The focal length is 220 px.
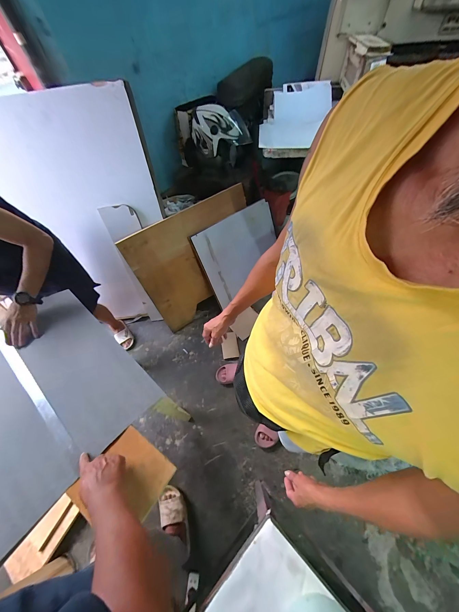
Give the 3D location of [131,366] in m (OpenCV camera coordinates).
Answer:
(-0.322, 0.198, 0.737)

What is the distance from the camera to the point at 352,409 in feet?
0.762

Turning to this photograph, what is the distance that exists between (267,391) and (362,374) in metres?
0.221

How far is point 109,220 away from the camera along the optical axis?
1160 mm

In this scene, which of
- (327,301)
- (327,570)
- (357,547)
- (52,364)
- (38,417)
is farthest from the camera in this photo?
(357,547)

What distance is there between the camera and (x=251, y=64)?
4.747 ft

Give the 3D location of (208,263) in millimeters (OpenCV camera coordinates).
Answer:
(-133, -269, 1417)

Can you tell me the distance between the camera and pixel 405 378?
0.181 meters

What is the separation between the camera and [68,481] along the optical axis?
548mm

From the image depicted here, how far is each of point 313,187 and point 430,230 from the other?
13.0 centimetres

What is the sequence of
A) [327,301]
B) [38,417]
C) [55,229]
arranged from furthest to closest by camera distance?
[55,229]
[38,417]
[327,301]

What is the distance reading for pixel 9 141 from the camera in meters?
1.051

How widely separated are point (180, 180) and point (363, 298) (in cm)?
136.0

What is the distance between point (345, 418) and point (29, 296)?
98.7cm

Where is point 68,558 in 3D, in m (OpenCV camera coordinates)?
(-0.729, 1.142, 1.014)

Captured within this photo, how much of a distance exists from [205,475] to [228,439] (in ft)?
0.654

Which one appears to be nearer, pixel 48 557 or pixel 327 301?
pixel 327 301

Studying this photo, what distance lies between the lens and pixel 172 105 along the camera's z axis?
139.0 cm

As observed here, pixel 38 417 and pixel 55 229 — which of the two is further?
pixel 55 229

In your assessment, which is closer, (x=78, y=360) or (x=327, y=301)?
(x=327, y=301)

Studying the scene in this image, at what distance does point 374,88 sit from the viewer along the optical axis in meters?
0.204

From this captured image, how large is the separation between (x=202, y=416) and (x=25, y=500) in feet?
2.838

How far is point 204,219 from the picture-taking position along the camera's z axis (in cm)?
134.1
